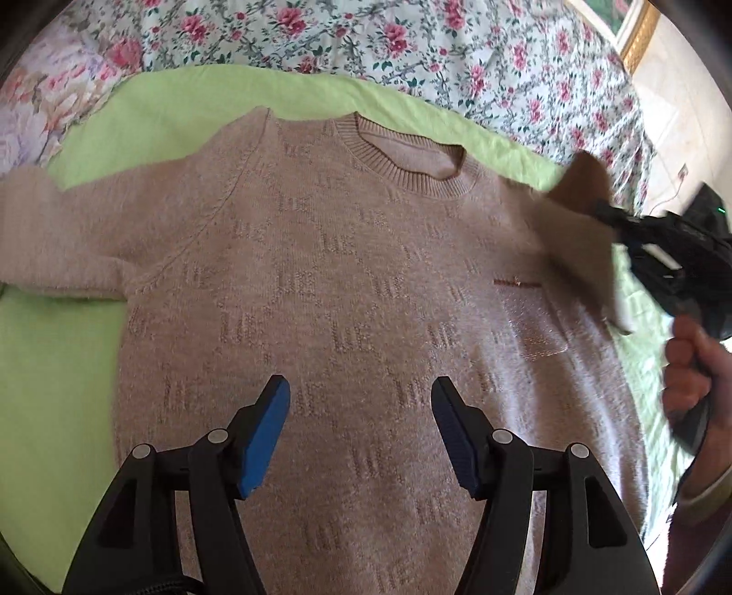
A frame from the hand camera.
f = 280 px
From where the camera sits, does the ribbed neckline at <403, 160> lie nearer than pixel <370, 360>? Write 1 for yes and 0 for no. 0
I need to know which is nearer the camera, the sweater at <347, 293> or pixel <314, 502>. pixel <314, 502>
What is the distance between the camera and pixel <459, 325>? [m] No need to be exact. about 0.20 meters
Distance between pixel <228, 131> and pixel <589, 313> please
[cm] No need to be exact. about 45 centimeters
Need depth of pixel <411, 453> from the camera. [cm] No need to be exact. about 14 centimeters
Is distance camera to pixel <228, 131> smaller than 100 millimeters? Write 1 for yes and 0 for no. 0
